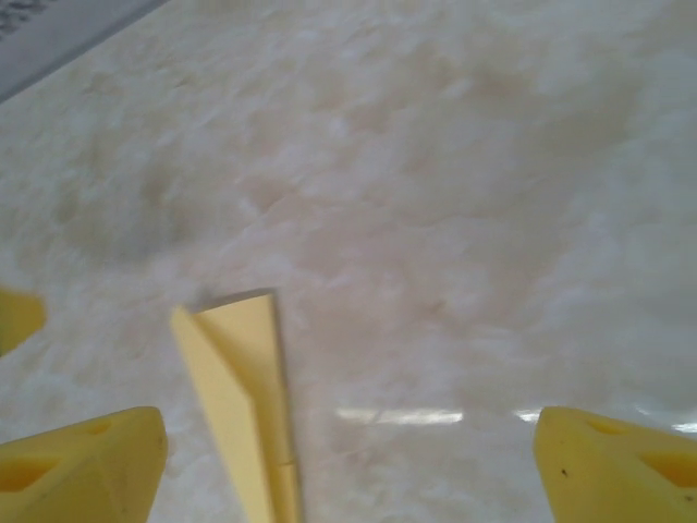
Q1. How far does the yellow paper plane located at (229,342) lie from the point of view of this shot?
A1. About 28.3 centimetres.

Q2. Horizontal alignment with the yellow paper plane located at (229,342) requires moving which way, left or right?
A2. Left.

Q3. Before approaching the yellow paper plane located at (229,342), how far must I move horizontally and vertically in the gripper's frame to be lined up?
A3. Left by 7.9 centimetres, then down by 9.6 centimetres.

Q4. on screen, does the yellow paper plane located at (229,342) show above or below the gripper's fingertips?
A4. Above.

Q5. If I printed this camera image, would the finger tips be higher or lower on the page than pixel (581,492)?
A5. Higher.

